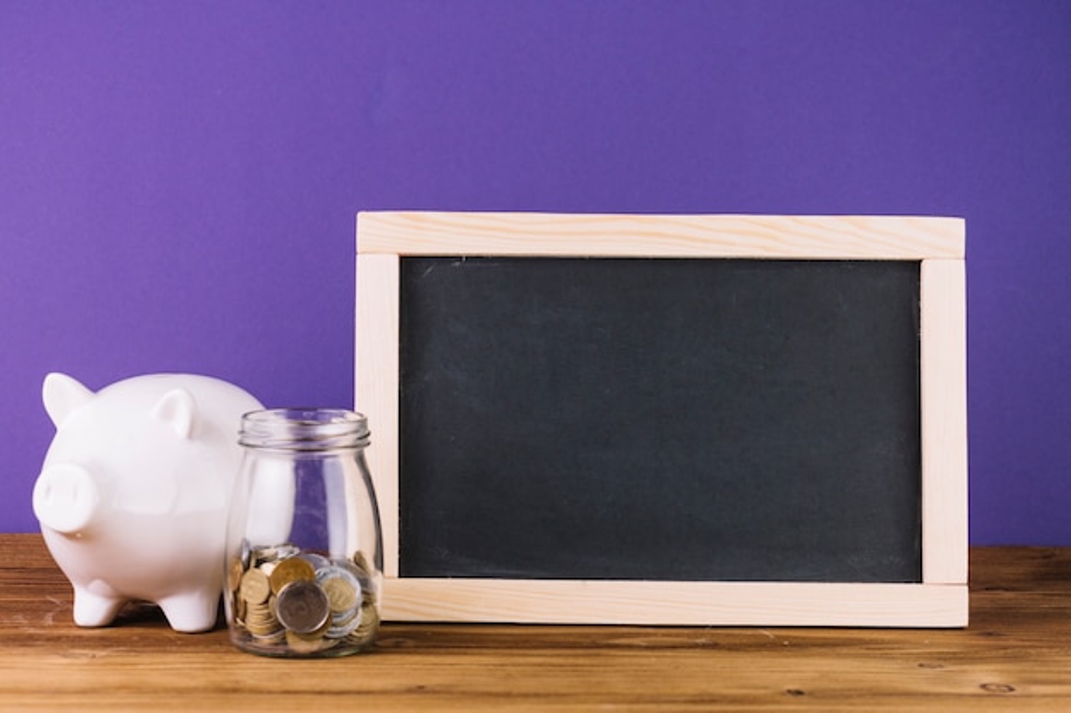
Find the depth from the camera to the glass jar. 838 millimeters
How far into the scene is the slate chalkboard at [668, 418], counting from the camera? 875 millimeters
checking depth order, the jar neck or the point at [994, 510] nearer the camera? the jar neck
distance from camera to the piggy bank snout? 818 millimeters
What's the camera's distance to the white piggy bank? 827 millimeters
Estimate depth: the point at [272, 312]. 1042 millimeters
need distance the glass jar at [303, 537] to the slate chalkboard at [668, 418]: 185 millimeters
